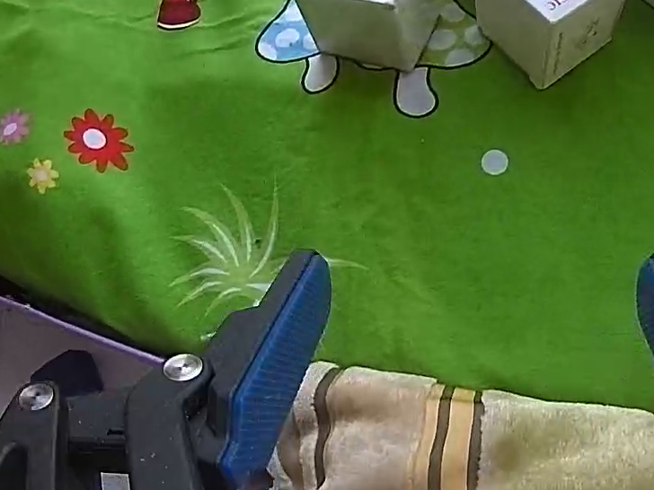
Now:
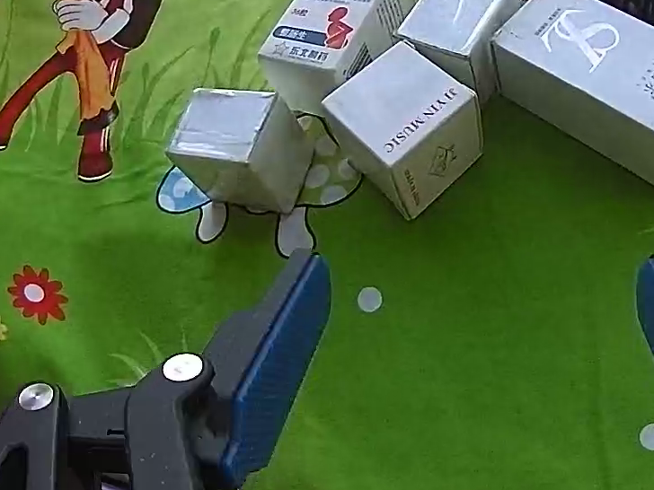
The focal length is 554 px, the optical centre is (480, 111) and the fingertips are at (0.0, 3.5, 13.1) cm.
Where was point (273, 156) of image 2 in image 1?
[410, 7]
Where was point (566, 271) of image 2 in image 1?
out of view
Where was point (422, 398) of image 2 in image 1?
[541, 267]
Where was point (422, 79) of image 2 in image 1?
out of view
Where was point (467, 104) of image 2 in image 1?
out of view
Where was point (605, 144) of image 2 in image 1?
out of view
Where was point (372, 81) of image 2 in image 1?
out of view
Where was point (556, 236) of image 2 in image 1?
out of view
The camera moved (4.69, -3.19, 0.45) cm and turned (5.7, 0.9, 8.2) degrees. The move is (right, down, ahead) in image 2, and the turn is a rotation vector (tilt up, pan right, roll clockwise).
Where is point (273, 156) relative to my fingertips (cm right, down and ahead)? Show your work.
Same point in image 1: (410, 7)
Lens distortion: too large to triangulate
Depth ≈ 20.2 cm
Right of the camera ≈ -8.0 cm
Down from the camera ≈ 1.7 cm
Offset = (right, down, depth) − fingertips = (-8.0, 1.7, 20.2) − (0.0, 3.5, 13.1) = (-8.0, -1.8, 7.1) cm
Between the fingers? no
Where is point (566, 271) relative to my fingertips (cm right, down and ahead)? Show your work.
Same point in image 1: out of view, so can't triangulate
Depth ≈ 19.2 cm
Right of the camera ≈ 3.1 cm
Down from the camera ≈ 5.8 cm
Offset = (right, down, depth) − fingertips = (3.1, 5.8, 19.2) − (0.0, 3.5, 13.1) = (3.1, 2.3, 6.1) cm
Between the fingers? no
